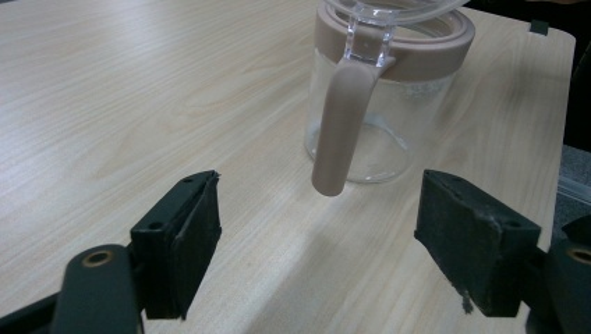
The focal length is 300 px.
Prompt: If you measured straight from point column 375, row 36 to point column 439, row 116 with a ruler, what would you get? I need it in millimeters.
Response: 166 millimeters

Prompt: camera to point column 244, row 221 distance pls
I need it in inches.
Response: 6.8 inches

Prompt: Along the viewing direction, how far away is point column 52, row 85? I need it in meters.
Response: 0.250 meters

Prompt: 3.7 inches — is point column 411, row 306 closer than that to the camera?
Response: no

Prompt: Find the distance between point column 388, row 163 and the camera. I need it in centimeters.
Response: 18.6 centimeters

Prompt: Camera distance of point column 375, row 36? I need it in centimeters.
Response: 11.6 centimeters

